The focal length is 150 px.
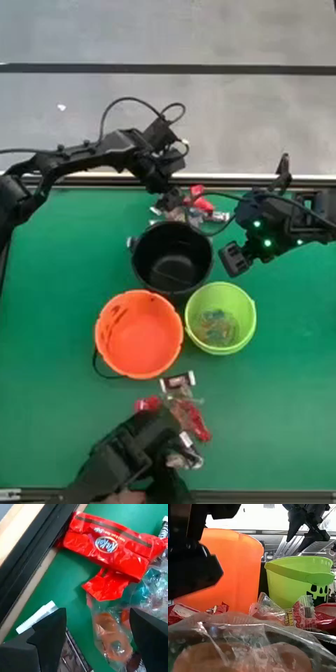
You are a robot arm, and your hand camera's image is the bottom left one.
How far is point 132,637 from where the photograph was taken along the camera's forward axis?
12.8cm

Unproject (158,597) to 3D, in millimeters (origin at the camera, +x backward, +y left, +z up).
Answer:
(-128, -64, -8)

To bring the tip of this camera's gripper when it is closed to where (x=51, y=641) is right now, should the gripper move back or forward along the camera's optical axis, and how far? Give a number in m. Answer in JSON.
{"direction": "back", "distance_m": 0.035}

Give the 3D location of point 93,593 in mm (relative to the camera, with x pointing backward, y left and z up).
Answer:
(-116, -8, -4)

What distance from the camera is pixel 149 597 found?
125 mm

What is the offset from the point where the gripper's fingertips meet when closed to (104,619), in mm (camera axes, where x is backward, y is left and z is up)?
(-14, -5, -6)

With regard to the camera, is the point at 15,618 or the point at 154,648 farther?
the point at 15,618

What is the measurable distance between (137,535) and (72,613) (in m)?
0.079

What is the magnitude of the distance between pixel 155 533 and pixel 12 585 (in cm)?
14.8

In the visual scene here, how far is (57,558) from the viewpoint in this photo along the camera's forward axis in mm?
125

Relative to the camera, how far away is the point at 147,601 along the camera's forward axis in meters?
0.125

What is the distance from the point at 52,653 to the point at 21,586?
51 mm

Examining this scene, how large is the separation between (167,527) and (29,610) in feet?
0.503

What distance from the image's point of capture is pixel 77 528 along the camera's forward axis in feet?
0.381

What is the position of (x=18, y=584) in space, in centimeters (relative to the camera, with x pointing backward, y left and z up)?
(-10.3, 4.4, 0.3)

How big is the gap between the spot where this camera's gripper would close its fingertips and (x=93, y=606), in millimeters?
17

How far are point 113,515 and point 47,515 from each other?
6.9 centimetres

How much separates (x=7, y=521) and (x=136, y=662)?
0.153 meters

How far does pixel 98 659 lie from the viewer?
0.127 metres

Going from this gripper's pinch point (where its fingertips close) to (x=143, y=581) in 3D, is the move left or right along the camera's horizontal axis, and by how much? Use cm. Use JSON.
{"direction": "right", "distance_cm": 3.9}

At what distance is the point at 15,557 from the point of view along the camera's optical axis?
10.2 cm

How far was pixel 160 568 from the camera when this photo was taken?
137 millimetres

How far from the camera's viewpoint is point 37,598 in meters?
0.118

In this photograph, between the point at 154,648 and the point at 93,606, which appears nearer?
the point at 154,648
